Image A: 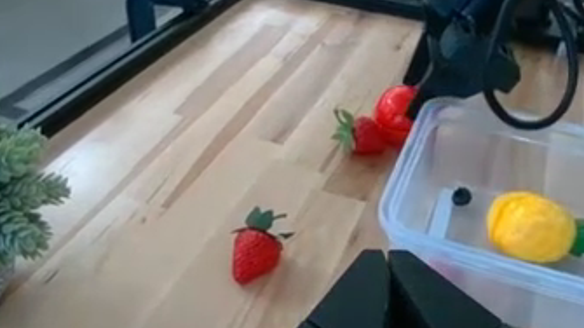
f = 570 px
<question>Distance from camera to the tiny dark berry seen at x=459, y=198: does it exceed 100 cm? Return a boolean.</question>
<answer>False</answer>
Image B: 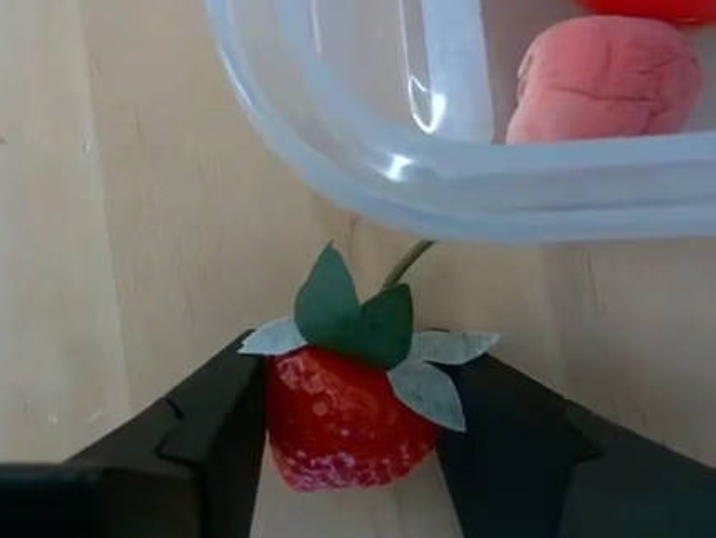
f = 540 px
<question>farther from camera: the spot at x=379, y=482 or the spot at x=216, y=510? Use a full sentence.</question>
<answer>Of the spot at x=379, y=482 and the spot at x=216, y=510, the camera is farther from the spot at x=379, y=482.</answer>
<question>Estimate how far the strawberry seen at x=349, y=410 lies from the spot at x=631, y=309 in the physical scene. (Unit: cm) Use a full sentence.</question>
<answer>The Euclidean distance from the spot at x=631, y=309 to the strawberry seen at x=349, y=410 measures 6.3 cm.</answer>
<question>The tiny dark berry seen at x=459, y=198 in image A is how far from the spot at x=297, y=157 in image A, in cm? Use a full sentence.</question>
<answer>The segment joining the spot at x=297, y=157 in image A and the tiny dark berry seen at x=459, y=198 in image A has a length of 13.9 cm.</answer>
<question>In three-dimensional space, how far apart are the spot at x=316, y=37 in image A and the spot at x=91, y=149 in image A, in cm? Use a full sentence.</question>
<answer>The direct distance between the spot at x=316, y=37 in image A and the spot at x=91, y=149 in image A works out to 30.9 cm.</answer>
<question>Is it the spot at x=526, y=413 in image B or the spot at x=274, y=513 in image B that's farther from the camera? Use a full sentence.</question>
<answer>Out of the spot at x=526, y=413 in image B and the spot at x=274, y=513 in image B, the one further from the camera is the spot at x=274, y=513 in image B.</answer>
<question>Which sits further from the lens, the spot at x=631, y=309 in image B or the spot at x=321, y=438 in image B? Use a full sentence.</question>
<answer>Depth comparison of the spot at x=321, y=438 in image B and the spot at x=631, y=309 in image B: the farther is the spot at x=631, y=309 in image B.</answer>
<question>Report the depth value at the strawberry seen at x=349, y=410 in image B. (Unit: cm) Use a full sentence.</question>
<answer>The distance from the camera to the strawberry seen at x=349, y=410 in image B comes out to 8.4 cm.</answer>
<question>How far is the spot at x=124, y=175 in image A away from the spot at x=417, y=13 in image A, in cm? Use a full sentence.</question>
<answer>A string stretched from the spot at x=124, y=175 in image A to the spot at x=417, y=13 in image A would measure 44.4 cm.</answer>
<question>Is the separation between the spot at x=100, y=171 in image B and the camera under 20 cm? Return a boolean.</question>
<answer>True</answer>
